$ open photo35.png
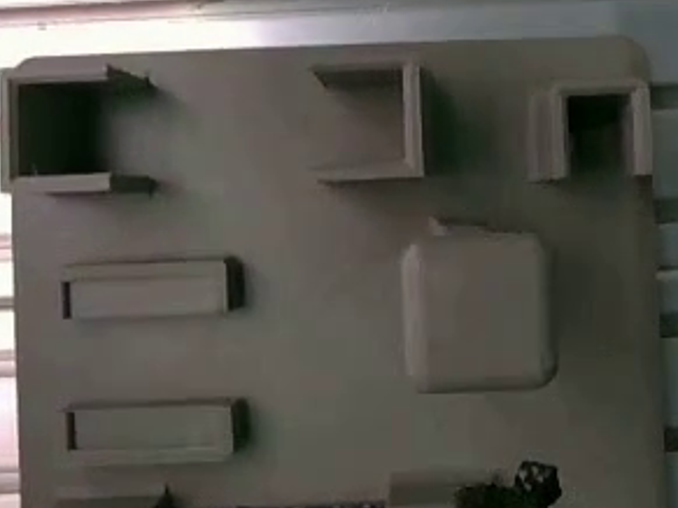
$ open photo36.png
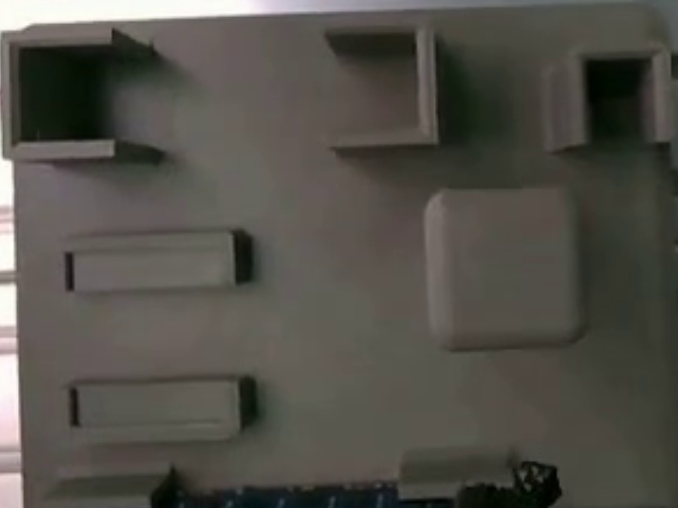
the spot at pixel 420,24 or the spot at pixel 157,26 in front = the spot at pixel 420,24
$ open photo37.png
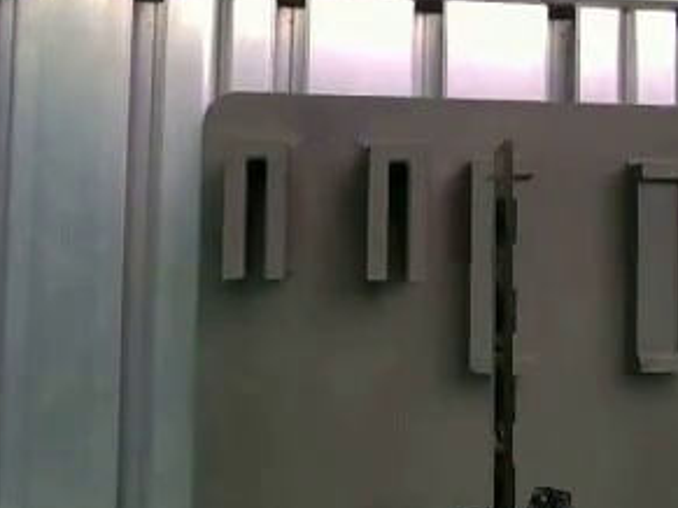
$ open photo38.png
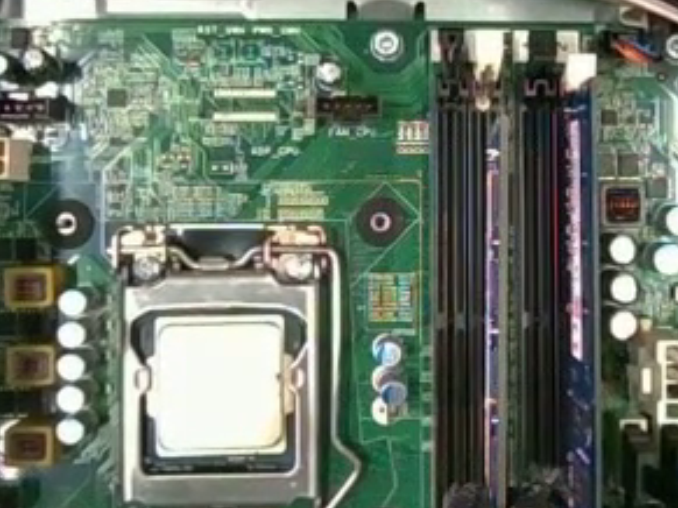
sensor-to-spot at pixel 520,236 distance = 8.7 inches
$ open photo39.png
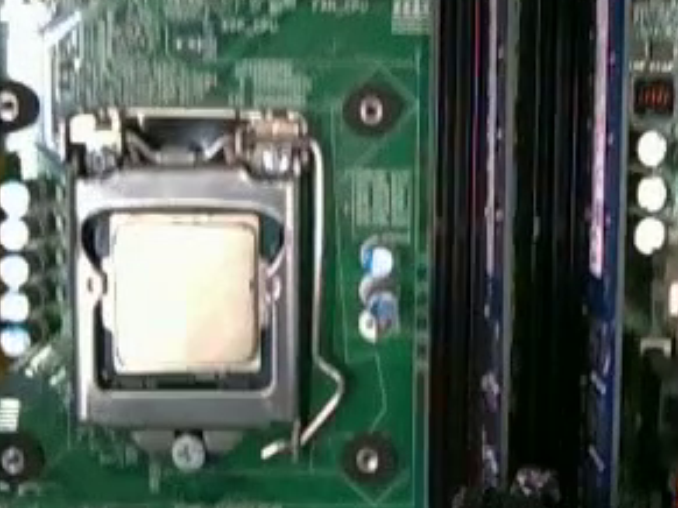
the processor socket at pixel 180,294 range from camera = 7.8 inches
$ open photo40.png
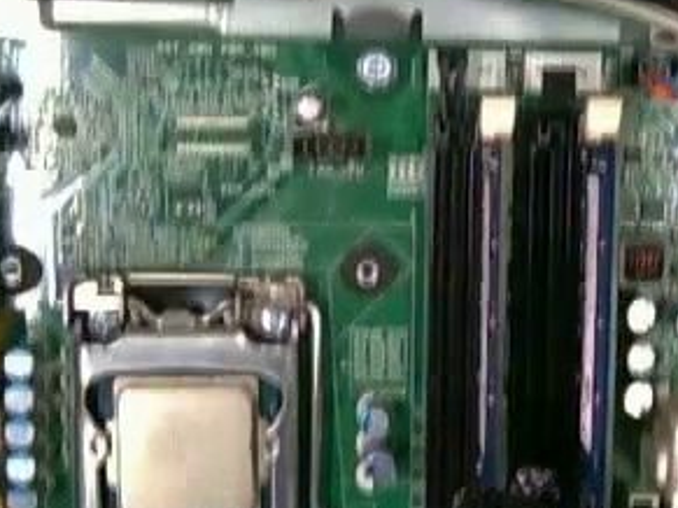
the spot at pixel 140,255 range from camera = 8.0 inches
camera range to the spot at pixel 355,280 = 8.0 inches
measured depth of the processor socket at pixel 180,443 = 8.1 inches
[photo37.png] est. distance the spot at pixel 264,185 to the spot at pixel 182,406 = 2.7 inches
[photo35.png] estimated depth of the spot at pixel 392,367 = 12.4 inches
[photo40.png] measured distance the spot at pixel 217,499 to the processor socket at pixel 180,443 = 0.6 inches
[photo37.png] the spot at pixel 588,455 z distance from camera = 10.3 inches
